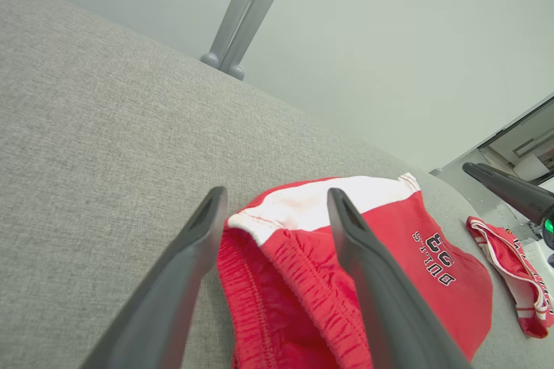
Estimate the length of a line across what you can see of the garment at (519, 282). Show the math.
True size ≈ 17.3 cm
Opposite edges: (489, 225), (547, 332)
Size in the image = √((547 − 489)² + (332 − 225)²) = 122 px
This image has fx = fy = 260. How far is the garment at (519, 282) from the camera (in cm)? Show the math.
Depth = focal length × true size / size in the image = 260 × 17.3 / 122 = 36.9 cm
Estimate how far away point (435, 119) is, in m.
0.85
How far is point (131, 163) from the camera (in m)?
0.16
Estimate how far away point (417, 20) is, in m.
0.58
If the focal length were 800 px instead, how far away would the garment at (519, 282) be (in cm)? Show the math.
Depth = focal length × true size / size in the image = 800 × 17.3 / 122 = 113.4 cm
